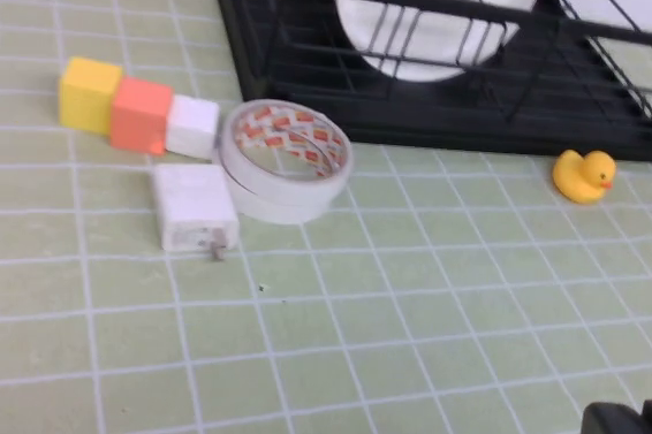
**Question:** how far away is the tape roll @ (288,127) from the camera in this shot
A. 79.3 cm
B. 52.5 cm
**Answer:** B

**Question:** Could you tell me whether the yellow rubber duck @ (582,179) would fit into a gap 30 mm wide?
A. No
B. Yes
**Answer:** A

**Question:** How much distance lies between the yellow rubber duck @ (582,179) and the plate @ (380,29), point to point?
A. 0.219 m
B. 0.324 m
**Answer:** A

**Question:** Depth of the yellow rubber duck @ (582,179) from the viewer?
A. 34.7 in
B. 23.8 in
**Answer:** B

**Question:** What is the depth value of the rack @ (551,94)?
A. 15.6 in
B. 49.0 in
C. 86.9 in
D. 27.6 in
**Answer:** D

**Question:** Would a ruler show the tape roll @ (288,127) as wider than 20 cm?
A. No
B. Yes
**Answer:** A

